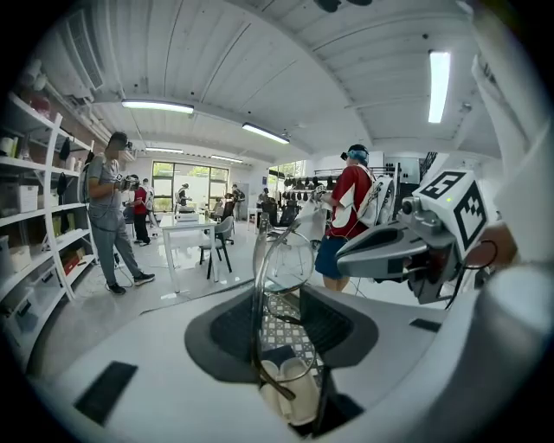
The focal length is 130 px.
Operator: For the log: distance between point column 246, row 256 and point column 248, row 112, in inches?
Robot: Close to 116.3 in.
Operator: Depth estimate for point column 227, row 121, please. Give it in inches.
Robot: 85.6 in, roughly.
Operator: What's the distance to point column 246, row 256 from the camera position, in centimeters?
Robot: Roughly 244.5 cm from the viewpoint.
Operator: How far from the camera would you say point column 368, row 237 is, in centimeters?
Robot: 15.1 cm or so.
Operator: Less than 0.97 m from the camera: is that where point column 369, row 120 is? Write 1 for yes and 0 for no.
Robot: 0
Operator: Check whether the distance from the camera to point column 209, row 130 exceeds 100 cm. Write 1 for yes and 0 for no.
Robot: 1
